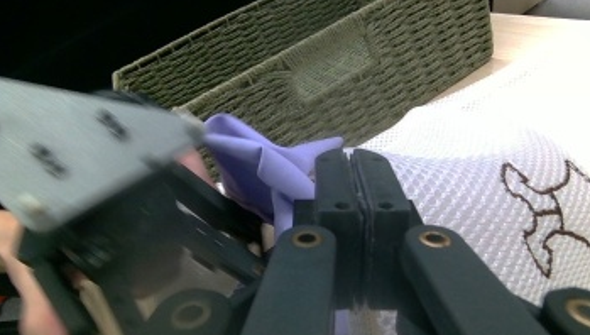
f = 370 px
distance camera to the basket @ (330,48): 31.8 centimeters
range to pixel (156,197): 17.2 centimeters
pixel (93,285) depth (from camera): 15.4 centimeters
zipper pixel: Zipper not found
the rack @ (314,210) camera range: Can't see any rack
